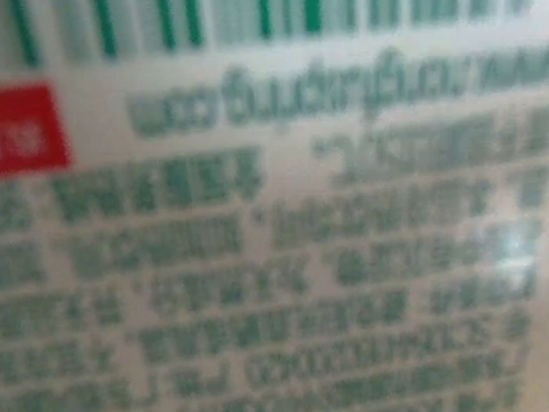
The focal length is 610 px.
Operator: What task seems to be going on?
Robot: The task isn't clear, but the camera is very close to a printed package or label.
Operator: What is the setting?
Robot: Unclear; a printed surface fills the view
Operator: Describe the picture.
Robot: A blurry, upside-down close-up of a whitish label with green text, part of a green barcode and a red patch at the left edge.
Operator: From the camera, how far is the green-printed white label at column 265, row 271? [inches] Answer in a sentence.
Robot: I'd say 1.9 inches.
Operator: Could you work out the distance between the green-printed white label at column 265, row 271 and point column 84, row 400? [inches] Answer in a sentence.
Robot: They're about 0.7 inches apart.
